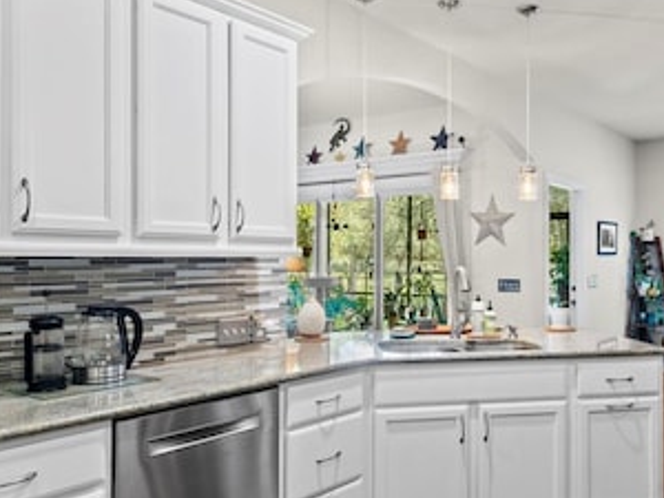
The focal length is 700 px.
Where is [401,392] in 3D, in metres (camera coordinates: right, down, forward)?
(0.29, 0.59, 2.84)

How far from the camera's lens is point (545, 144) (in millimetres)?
5468

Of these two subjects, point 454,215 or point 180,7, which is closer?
point 180,7

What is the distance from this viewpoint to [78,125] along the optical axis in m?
2.33

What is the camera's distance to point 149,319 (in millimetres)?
2901

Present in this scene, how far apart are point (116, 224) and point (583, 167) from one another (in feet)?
15.8

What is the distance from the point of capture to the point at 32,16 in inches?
87.0

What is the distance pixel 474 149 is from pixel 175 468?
3882 mm

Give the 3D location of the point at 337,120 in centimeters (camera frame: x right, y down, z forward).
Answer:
(8, -112, 618)

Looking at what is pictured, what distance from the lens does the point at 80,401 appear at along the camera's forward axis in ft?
7.01

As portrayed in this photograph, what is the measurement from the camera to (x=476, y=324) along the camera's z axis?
3.54m

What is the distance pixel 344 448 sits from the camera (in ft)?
8.94

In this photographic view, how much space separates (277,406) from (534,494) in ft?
4.03

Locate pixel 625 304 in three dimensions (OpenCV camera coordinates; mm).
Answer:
(3106, 590, 6967)

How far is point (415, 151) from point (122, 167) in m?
3.55

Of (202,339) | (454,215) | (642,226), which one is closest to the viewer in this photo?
(202,339)

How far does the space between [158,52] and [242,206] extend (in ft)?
2.09

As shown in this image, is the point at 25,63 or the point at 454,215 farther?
the point at 454,215

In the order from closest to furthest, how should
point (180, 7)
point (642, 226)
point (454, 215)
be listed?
1. point (180, 7)
2. point (454, 215)
3. point (642, 226)

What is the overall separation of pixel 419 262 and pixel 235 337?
296 centimetres

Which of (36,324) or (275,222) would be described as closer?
(36,324)

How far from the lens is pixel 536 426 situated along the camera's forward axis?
9.46 ft

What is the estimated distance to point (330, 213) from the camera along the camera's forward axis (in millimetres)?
6397
